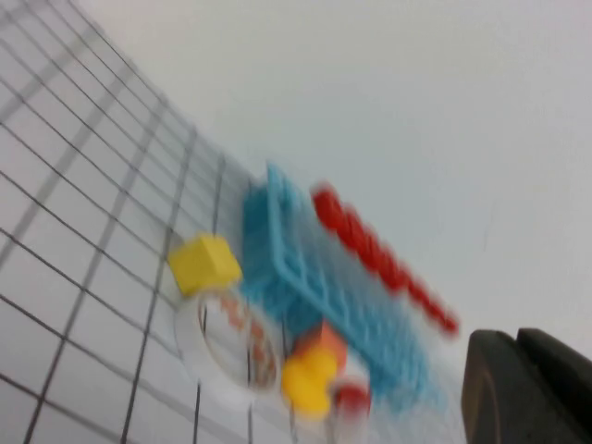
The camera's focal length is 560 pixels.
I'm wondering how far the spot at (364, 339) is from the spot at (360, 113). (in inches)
9.8 inches.

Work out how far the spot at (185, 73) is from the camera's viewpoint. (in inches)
23.3 inches.

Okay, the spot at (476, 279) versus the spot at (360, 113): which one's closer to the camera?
The spot at (360, 113).

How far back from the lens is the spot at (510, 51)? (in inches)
23.5 inches.

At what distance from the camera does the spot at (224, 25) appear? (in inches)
22.4 inches.

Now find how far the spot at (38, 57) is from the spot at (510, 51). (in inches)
17.9 inches.

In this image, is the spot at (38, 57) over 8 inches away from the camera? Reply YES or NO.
YES.

